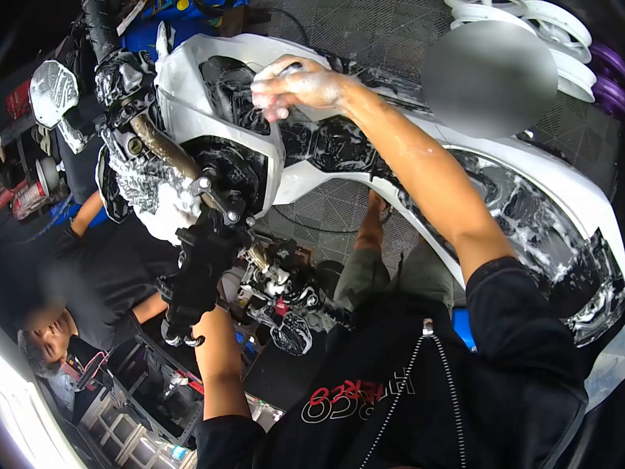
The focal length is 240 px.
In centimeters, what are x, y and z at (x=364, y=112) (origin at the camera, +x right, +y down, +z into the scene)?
(6.4, -15.3, 27.0)

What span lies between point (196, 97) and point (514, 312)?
18.30 inches

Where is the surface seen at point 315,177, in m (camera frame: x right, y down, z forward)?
(0.007, -0.163, 0.672)

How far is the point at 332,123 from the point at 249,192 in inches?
13.28

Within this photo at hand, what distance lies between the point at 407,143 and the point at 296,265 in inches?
9.63

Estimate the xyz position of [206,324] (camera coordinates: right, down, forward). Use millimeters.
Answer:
(-172, 145, 344)

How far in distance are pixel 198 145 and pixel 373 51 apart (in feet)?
3.447

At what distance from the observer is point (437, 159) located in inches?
10.07

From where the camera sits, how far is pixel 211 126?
0.291 meters

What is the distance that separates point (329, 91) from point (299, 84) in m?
0.038

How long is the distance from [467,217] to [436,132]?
376mm

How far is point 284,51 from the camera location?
45.1 centimetres

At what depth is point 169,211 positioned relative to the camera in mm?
281

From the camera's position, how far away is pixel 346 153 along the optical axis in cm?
61.9

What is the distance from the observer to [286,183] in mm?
678

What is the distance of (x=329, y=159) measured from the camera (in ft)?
2.054

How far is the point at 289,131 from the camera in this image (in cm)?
56.6

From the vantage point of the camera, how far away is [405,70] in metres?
0.903
